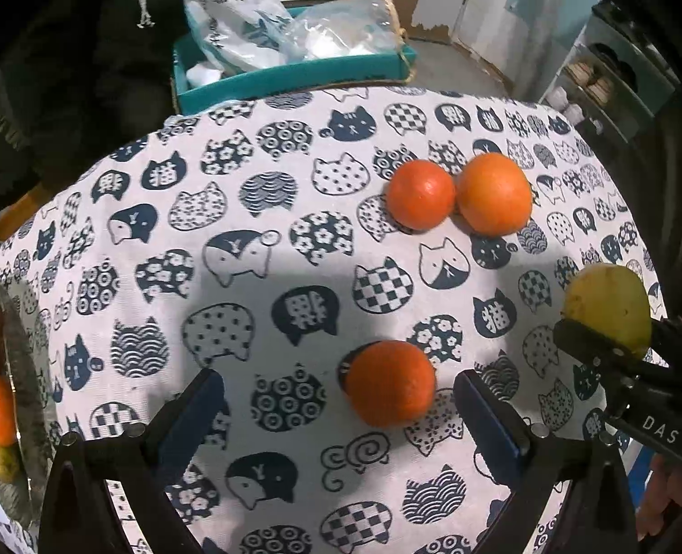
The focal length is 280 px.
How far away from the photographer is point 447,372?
153mm

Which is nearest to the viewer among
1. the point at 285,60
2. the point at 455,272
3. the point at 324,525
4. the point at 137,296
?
the point at 324,525

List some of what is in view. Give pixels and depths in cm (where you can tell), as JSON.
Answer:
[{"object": "glass dish", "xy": [31, 392]}, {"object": "small orange", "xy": [391, 383], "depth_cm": 11.2}]

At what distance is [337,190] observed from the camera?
0.618ft

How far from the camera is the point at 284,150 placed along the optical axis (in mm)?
187

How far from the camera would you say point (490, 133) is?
0.740ft

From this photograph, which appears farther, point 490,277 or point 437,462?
point 490,277

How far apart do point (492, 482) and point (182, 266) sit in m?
0.236

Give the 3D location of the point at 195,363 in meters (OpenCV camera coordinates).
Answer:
(-0.079, 0.046, 0.132)

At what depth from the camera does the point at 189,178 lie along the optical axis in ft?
0.562

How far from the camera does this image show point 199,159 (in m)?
0.176

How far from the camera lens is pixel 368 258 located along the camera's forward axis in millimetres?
176

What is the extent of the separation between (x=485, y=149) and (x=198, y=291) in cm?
27.0

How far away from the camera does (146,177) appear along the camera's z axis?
0.536 feet

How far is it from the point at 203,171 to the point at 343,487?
225 millimetres

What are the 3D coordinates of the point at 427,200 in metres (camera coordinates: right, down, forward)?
(0.052, -0.046, 0.157)

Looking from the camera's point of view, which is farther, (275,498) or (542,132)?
(542,132)

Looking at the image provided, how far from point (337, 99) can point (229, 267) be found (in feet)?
0.536
